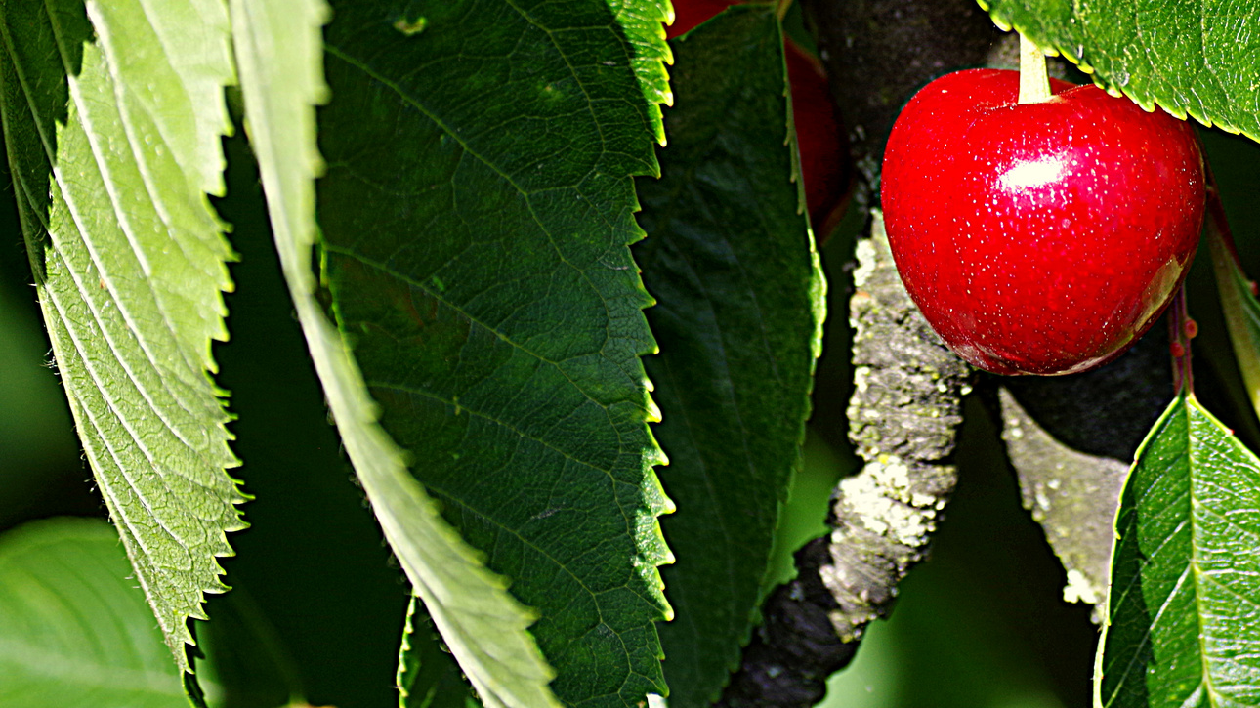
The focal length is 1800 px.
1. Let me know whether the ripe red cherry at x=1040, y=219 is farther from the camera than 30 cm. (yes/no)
no
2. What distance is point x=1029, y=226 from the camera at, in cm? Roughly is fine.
12 cm
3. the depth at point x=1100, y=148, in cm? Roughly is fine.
12 cm
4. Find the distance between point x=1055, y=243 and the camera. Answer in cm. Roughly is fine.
12 cm
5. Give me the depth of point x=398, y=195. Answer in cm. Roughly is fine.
11 cm
